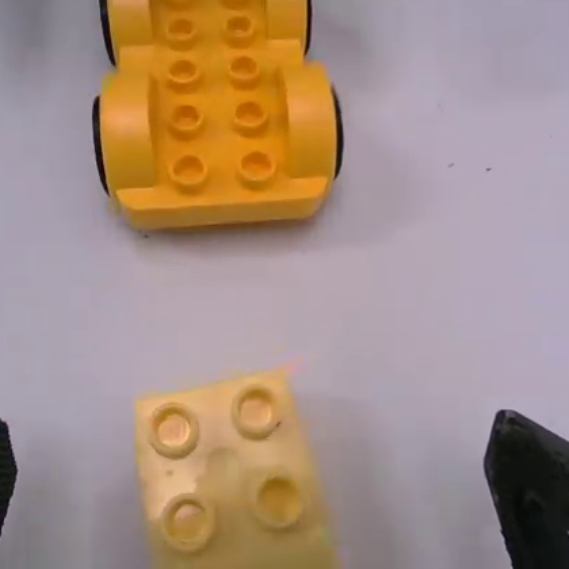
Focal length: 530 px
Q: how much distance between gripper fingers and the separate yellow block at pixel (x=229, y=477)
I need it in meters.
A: The gap is 0.007 meters.
